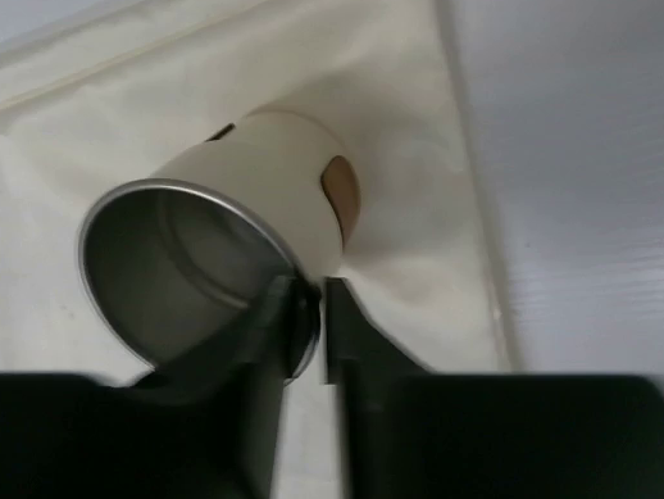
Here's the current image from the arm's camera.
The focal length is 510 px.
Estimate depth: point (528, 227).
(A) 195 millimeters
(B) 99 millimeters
(A) 195 millimeters
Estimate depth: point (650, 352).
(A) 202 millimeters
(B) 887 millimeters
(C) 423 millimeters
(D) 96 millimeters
(A) 202 millimeters
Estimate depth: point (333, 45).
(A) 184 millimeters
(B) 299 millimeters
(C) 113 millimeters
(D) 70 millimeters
(A) 184 millimeters
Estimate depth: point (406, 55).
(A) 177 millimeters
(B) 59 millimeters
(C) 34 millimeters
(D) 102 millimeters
(A) 177 millimeters
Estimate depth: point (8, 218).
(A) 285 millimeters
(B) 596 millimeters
(A) 285 millimeters
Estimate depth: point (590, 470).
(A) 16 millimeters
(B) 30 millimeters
(B) 30 millimeters
